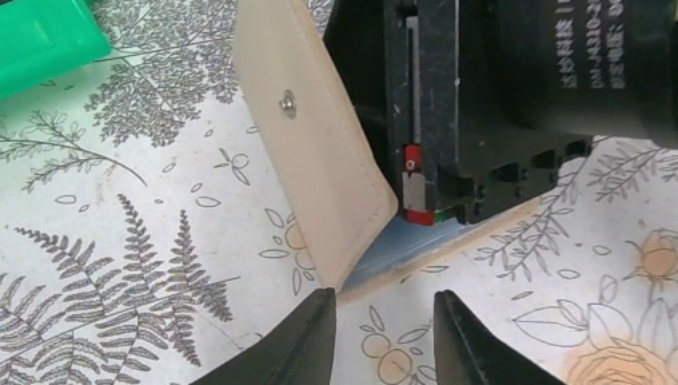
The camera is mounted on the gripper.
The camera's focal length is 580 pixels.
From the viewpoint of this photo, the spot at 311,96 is 16.6 centimeters away.
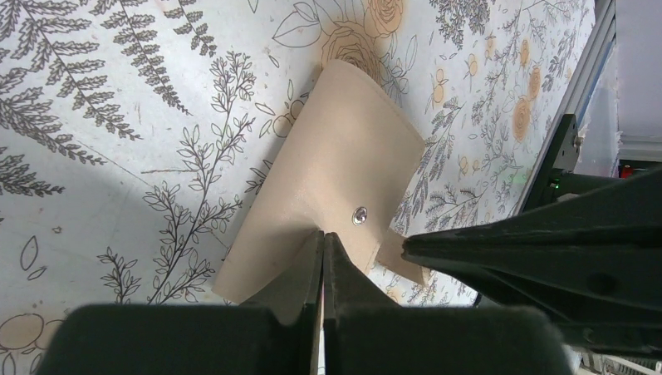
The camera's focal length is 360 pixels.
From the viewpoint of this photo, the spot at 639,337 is 13.6 centimeters away.
